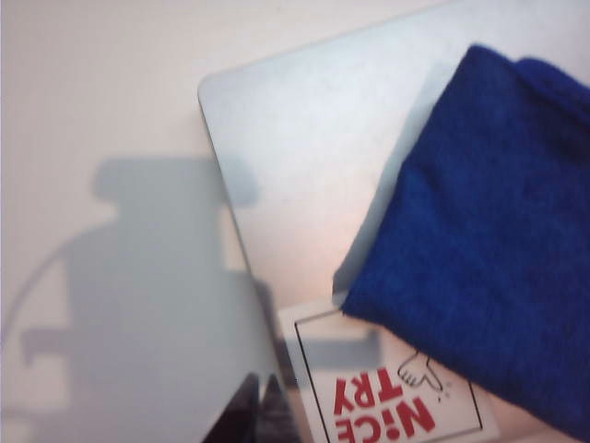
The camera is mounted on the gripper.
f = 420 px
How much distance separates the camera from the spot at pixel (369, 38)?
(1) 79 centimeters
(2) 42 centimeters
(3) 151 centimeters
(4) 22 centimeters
(4) 22 centimeters
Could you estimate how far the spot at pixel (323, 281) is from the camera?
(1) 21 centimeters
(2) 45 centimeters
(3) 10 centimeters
(1) 21 centimeters
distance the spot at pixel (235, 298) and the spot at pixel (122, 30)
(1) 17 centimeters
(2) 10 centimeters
(1) 17 centimeters
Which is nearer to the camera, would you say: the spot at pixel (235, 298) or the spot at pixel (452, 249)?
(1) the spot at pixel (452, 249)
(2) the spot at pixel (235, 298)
(1) the spot at pixel (452, 249)
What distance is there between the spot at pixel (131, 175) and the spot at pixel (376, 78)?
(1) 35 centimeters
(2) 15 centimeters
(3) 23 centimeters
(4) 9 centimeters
(2) 15 centimeters
